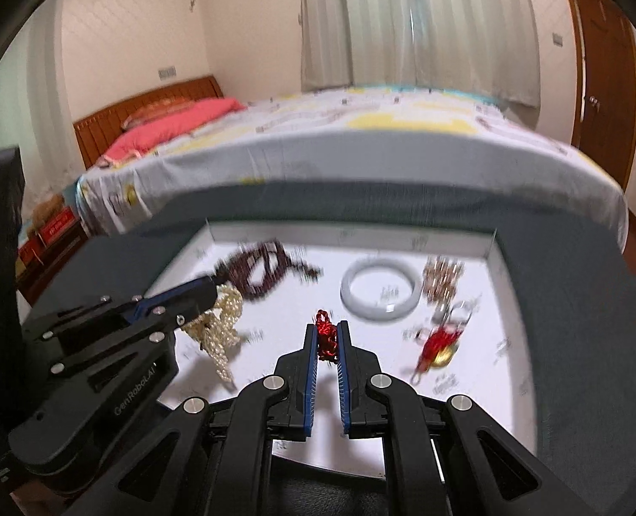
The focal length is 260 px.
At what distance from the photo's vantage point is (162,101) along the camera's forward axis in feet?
3.620

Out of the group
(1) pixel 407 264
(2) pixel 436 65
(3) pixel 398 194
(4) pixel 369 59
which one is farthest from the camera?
(4) pixel 369 59

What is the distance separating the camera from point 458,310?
0.189 m

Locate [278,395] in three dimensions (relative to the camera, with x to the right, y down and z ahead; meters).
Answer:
(-0.012, 0.042, 0.072)

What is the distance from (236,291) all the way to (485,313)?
0.199 metres

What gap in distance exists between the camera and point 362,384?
0.078 meters

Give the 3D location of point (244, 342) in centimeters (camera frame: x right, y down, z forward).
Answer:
(-6.0, 6.9, 19.9)

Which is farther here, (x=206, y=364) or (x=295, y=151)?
(x=295, y=151)

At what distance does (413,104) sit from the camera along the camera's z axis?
74.2 cm

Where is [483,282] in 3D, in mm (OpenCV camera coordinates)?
(153, 22, 205)

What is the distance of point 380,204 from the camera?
36.3cm

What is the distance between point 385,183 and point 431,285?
0.258 m

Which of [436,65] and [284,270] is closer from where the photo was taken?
[284,270]

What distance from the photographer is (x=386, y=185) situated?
0.409 m

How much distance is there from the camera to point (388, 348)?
0.176 meters

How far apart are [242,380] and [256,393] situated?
11.8 cm

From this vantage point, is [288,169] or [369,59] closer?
[288,169]

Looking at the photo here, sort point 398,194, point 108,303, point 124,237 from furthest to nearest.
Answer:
1. point 124,237
2. point 398,194
3. point 108,303

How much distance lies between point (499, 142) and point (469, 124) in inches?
5.97

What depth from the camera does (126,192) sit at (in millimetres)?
738

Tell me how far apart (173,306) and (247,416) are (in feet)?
0.283

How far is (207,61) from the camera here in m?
1.663

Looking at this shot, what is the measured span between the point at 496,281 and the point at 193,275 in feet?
1.046
